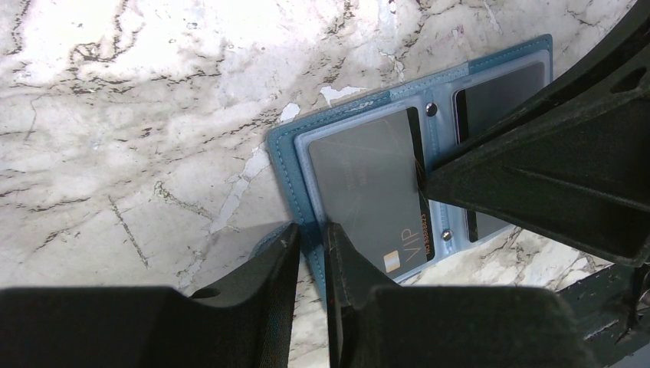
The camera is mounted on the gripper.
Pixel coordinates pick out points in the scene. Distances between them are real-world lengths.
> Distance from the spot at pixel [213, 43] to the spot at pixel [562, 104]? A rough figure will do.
About 0.13 metres apart.
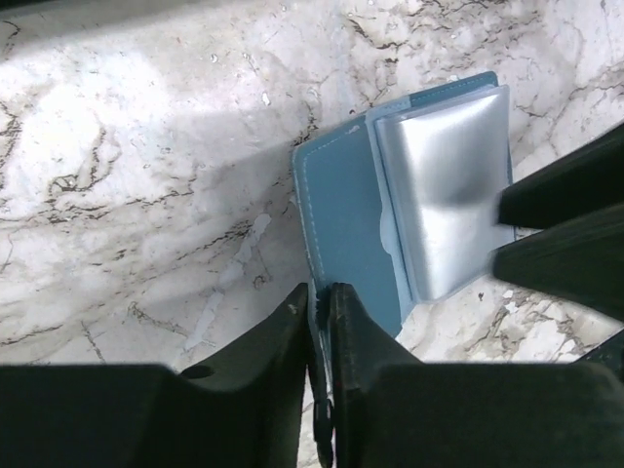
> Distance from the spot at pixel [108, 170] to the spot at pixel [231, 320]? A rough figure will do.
About 0.07 metres apart.
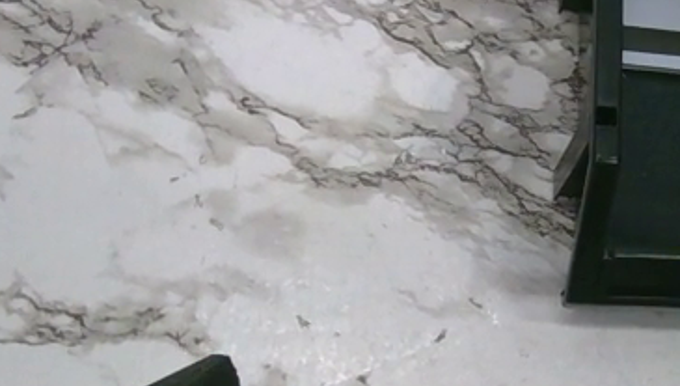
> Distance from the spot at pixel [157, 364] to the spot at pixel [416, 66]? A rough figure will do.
About 0.16 metres apart.
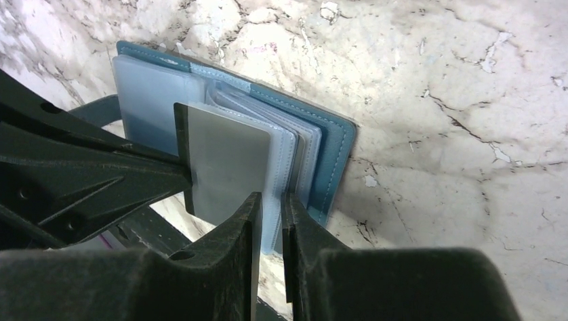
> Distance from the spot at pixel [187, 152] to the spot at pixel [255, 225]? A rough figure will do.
About 0.08 metres apart.
